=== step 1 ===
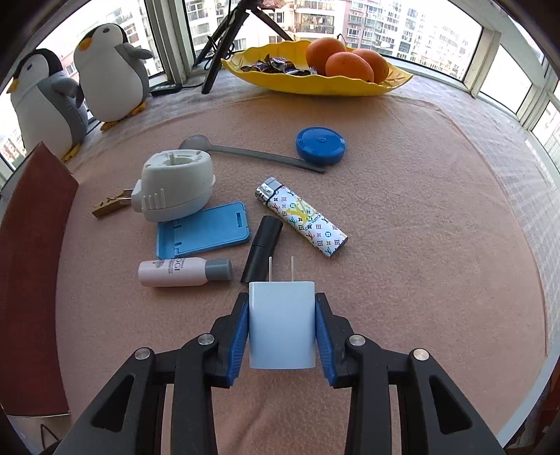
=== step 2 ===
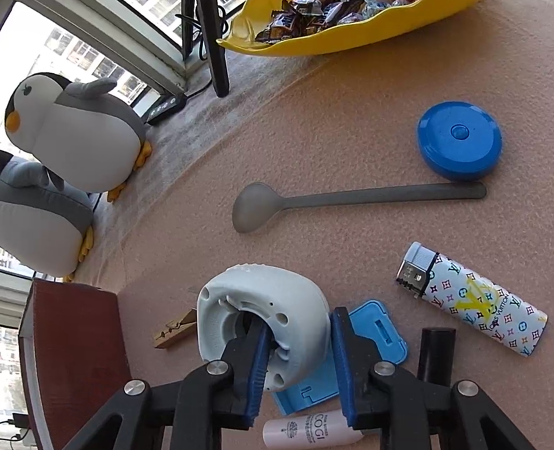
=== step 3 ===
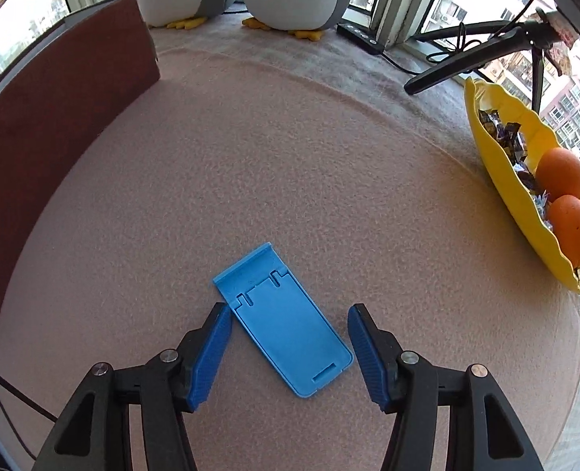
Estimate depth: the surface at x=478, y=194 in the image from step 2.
about 0.115 metres
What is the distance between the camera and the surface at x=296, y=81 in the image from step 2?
about 0.212 metres
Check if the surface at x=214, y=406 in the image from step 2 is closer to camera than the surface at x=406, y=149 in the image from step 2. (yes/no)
yes
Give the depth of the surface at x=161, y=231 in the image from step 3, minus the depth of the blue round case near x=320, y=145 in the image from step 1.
-0.058 metres
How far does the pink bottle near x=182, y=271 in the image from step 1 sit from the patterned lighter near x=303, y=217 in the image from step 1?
about 0.095 metres
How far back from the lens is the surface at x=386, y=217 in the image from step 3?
about 0.146 metres
